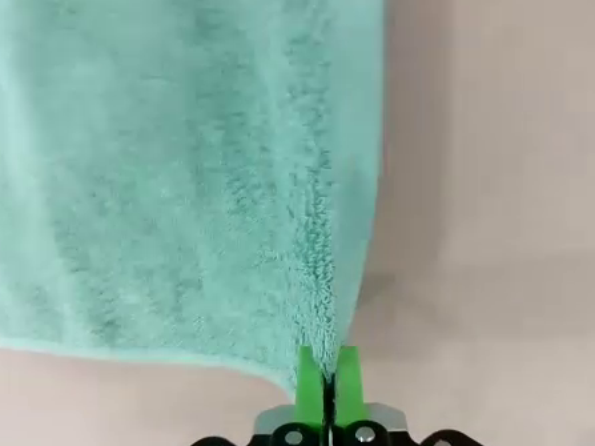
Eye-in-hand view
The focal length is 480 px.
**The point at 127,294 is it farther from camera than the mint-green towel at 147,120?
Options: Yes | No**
Yes

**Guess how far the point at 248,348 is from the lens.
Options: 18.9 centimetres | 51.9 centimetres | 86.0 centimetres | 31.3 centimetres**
18.9 centimetres

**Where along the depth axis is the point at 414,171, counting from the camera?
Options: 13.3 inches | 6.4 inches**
6.4 inches

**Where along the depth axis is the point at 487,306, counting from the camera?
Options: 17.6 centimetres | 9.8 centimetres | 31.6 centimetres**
17.6 centimetres

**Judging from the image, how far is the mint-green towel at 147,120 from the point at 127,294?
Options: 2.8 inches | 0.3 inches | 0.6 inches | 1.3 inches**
2.8 inches

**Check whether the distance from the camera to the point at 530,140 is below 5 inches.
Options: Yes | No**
No

